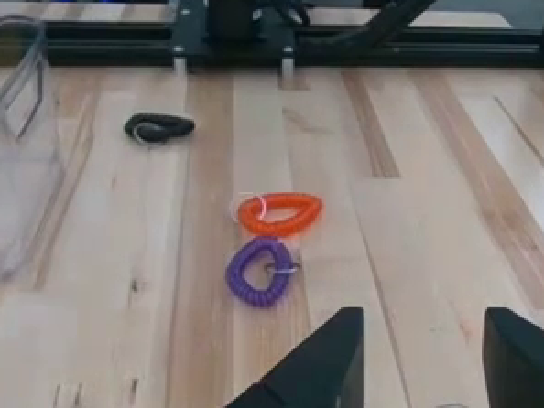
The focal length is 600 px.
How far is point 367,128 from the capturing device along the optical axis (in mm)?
541

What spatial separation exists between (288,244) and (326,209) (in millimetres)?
49

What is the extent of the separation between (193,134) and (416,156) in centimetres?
19.3

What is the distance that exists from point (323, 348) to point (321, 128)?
466 mm

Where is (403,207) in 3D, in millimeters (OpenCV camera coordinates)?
(101, 3, 442)

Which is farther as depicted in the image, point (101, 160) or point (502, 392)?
point (101, 160)

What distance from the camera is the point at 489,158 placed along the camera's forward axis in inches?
19.58

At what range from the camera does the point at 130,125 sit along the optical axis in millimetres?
538

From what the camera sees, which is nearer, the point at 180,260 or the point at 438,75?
the point at 180,260

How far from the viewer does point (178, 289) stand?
0.378 metres

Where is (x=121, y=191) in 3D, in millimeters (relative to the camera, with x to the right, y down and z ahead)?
(-108, -9, 467)

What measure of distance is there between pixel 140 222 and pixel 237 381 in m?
0.158

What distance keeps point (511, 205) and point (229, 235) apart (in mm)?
217

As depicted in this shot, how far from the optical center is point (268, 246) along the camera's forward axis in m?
0.401

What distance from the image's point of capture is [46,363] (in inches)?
13.22

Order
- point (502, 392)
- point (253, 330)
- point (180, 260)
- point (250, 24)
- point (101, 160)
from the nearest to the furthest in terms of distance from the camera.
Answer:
point (502, 392) < point (253, 330) < point (180, 260) < point (101, 160) < point (250, 24)

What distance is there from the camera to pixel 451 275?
0.379m

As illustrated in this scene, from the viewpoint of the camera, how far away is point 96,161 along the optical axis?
19.60 inches

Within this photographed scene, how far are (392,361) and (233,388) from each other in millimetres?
88

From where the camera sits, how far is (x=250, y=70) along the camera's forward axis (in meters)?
0.640

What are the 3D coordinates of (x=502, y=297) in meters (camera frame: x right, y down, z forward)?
(0.148, 0.060, 0.361)

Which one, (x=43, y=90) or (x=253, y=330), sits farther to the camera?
(x=43, y=90)

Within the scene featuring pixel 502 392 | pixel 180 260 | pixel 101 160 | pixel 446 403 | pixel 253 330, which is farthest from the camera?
pixel 101 160
